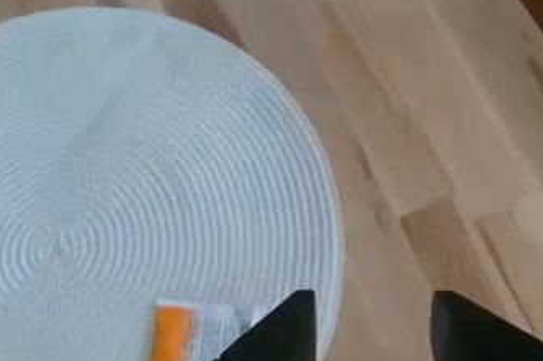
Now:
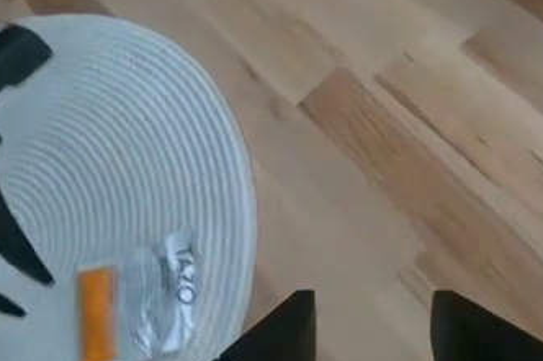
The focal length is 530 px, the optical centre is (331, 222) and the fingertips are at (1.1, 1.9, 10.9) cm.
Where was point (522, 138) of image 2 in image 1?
out of view
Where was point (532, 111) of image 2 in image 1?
out of view
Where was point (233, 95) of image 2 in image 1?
[343, 182]
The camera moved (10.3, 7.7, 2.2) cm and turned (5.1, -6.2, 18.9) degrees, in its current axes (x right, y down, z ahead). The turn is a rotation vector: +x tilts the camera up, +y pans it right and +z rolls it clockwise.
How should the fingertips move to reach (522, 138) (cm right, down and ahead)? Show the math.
In image 1: out of view, so can't triangulate
Estimated depth ≈ 27.7 cm
Right of the camera = (x - centre x) × depth / focal length = (522 - 331) × 27.7 / 530 = 10.0 cm
Down from the camera = (y - centre y) × depth / focal length = (138 - 222) × 27.7 / 530 = -4.4 cm
From the fingertips = (right, down, depth) - fingertips = (10.0, -4.4, 27.7) - (1.1, 1.9, 10.9) = (8.9, -6.3, 16.8) cm
Between the fingers? no
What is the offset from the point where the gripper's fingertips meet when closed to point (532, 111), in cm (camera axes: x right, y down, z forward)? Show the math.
In image 1: out of view, so can't triangulate
Estimated depth ≈ 28.1 cm
Right of the camera = (x - centre x) × depth / focal length = (532 - 331) × 28.1 / 530 = 10.7 cm
Down from the camera = (y - centre y) × depth / focal length = (111 - 222) × 28.1 / 530 = -5.9 cm
From the fingertips = (right, down, depth) - fingertips = (10.7, -5.9, 28.1) - (1.1, 1.9, 10.9) = (9.6, -7.8, 17.2) cm
Between the fingers? no
